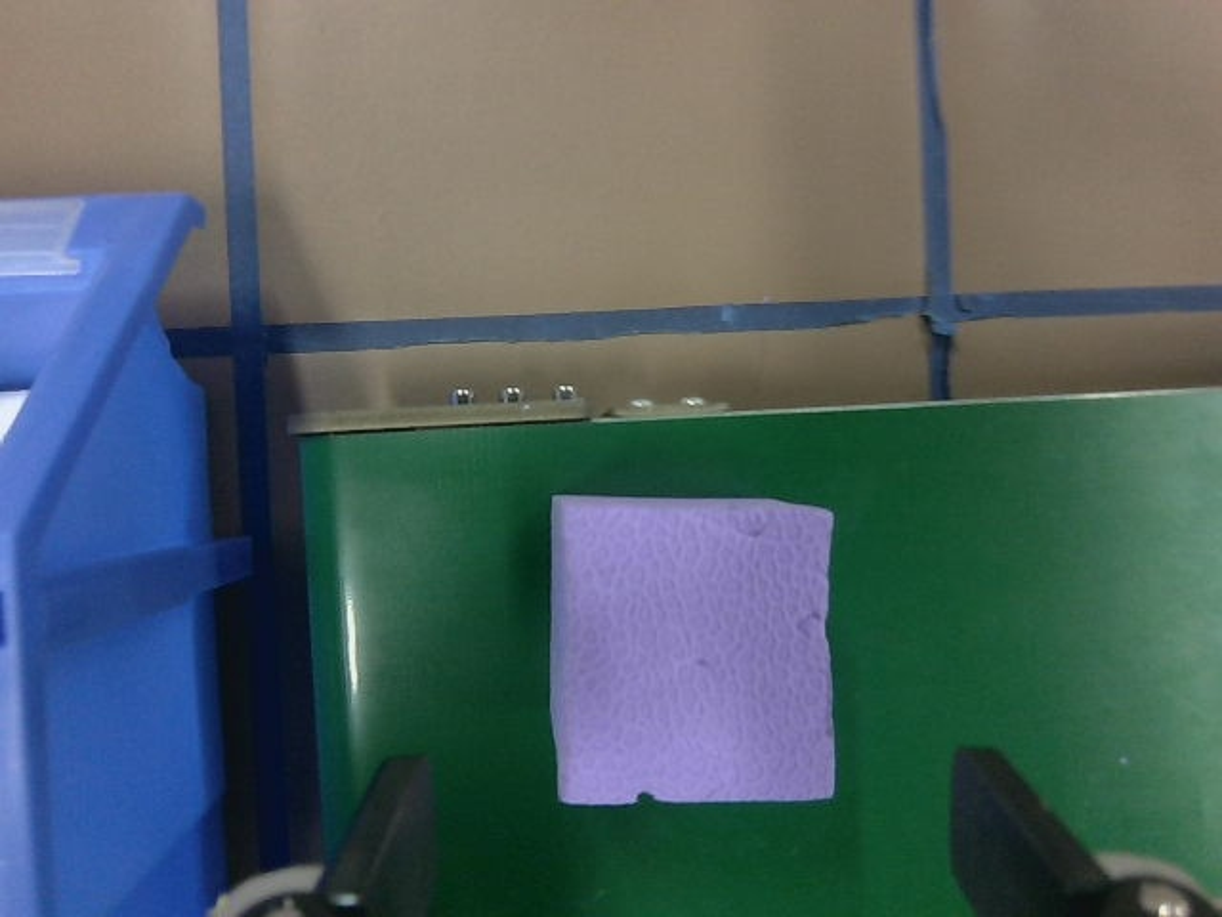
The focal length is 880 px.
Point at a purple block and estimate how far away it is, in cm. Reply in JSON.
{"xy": [692, 650], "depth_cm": 21.5}
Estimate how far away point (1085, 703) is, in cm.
24.2
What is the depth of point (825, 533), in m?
0.222
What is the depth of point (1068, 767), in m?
0.242
